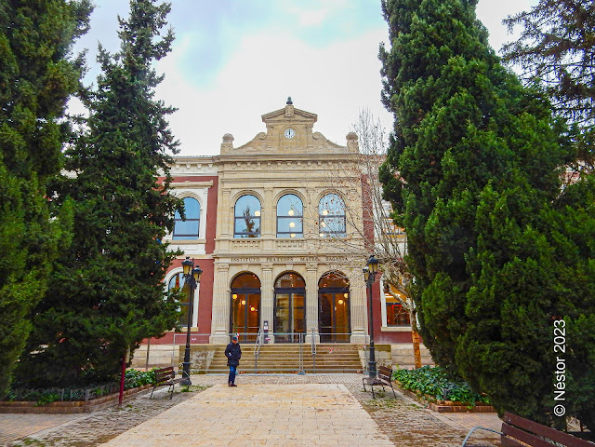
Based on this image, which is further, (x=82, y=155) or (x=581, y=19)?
(x=82, y=155)

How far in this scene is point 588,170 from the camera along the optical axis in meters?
7.41

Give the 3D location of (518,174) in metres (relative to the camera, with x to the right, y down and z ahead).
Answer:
(3.22, -0.71, 5.88)

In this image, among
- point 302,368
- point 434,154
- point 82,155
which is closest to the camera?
point 434,154

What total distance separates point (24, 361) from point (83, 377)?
1483 mm

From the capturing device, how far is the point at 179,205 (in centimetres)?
1212

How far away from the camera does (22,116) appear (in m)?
7.12

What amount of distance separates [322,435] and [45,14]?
369 inches

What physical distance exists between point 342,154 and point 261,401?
50.8 ft

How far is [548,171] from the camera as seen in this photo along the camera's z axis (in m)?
5.92

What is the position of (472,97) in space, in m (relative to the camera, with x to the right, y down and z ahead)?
(2.89, -2.08, 6.64)

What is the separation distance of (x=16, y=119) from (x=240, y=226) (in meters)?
16.2

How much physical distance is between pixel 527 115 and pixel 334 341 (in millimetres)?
17371

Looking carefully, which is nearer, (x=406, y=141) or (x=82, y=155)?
(x=406, y=141)

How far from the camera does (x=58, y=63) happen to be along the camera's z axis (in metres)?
7.90

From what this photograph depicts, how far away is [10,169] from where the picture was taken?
275 inches

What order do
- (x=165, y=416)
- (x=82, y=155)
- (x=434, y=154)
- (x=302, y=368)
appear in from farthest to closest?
(x=302, y=368), (x=82, y=155), (x=165, y=416), (x=434, y=154)

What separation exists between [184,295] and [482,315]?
833 centimetres

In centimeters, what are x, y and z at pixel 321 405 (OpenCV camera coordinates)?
(57, 440, 975)

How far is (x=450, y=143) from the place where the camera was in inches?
268

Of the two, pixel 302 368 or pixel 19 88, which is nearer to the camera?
pixel 19 88

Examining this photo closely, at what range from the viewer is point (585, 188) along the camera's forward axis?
5762 mm

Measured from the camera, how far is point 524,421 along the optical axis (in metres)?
4.75
